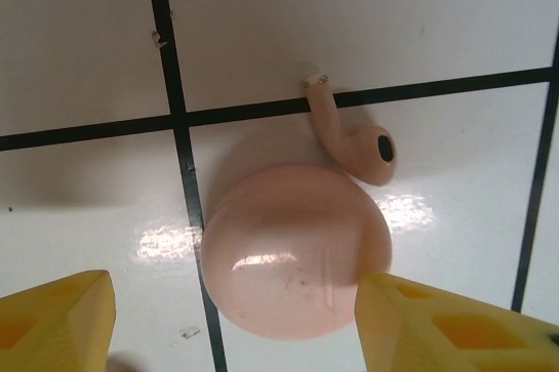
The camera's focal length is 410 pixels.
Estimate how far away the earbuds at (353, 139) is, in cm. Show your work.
True span: about 3.1 cm
Opposite edges: (307, 97), (392, 175)
Span in pixels = sqrt((392 - 307)^2 + (175 - 97)^2) = 115 px
Depth = focal length * true span / span in pixels = 410 * 3.1 / 115 = 11.1 cm
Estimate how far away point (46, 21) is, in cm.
9.4
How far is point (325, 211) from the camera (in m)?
0.10
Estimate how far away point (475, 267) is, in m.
0.13
